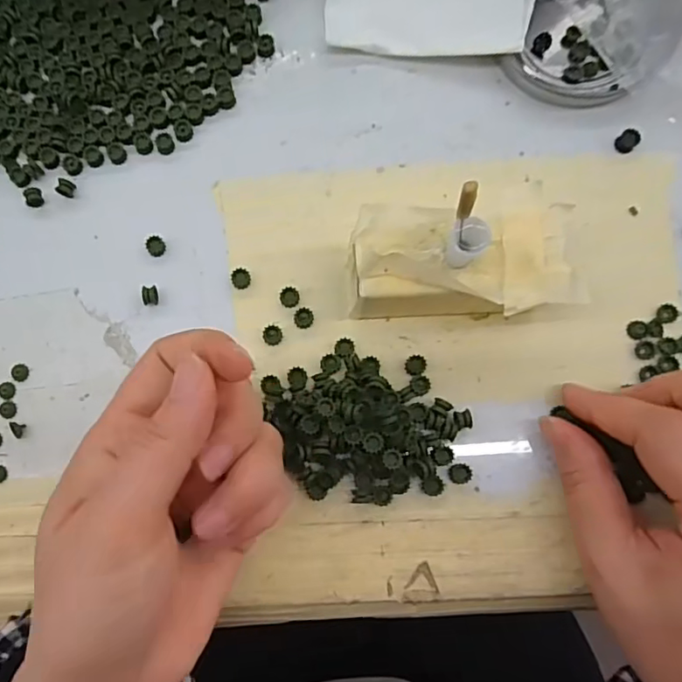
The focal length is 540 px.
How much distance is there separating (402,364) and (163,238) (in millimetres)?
126

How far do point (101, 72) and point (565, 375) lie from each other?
0.26m

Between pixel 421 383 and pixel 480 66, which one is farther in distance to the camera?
pixel 480 66

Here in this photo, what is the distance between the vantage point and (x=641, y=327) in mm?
258

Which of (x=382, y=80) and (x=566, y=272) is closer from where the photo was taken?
(x=566, y=272)

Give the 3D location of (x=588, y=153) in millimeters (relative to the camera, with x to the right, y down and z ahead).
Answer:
(108, -81, 277)

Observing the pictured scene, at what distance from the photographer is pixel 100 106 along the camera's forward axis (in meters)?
0.27

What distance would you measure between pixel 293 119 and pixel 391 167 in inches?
2.07

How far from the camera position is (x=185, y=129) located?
266mm

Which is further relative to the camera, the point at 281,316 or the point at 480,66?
the point at 480,66

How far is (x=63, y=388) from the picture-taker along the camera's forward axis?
0.24 m

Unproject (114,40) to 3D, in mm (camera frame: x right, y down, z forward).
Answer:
(-113, -145, 273)

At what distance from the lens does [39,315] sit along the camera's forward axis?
9.64 inches

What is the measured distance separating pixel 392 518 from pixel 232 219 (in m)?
0.16

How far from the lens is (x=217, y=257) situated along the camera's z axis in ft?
0.84

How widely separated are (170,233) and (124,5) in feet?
0.38

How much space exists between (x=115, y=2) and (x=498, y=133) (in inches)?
7.72

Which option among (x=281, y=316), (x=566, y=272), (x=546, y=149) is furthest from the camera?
(x=546, y=149)

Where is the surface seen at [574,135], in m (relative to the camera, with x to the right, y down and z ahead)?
(0.102, -0.090, 0.279)

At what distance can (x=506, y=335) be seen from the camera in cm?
25.5

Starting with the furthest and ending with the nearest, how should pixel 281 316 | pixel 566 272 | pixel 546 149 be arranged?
1. pixel 546 149
2. pixel 281 316
3. pixel 566 272

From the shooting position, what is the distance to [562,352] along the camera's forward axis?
0.832 feet

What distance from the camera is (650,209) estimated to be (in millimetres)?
272
